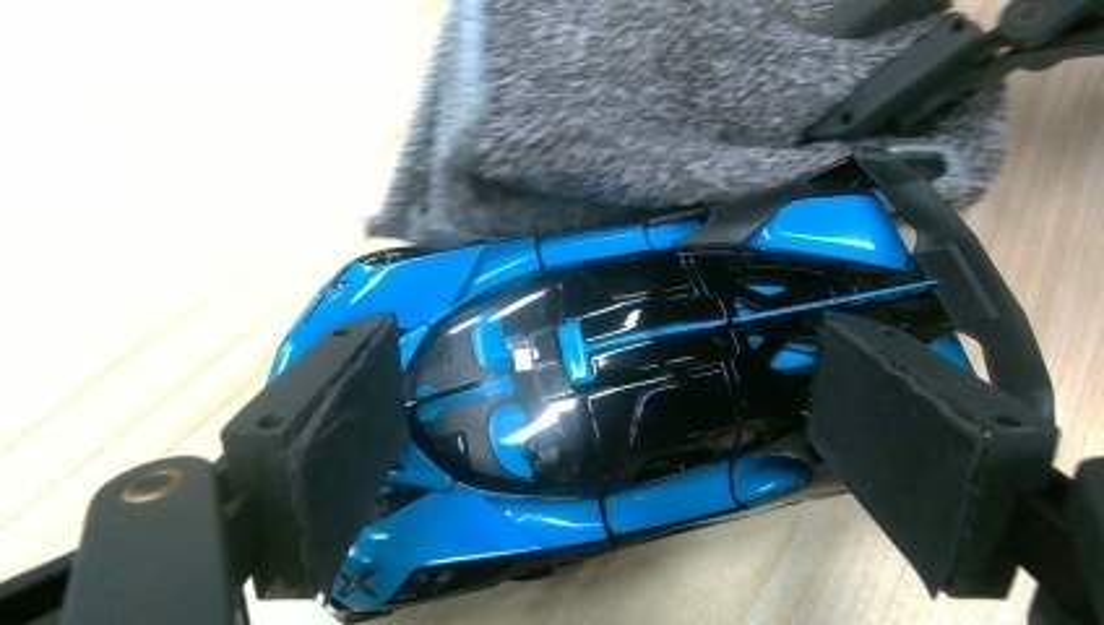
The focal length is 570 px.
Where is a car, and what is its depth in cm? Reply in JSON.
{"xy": [607, 345], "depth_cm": 9.9}
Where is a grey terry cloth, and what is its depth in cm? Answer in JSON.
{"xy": [610, 110], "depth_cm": 12.5}
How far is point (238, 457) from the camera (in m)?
0.06
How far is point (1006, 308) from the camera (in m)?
0.11
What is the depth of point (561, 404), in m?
0.10
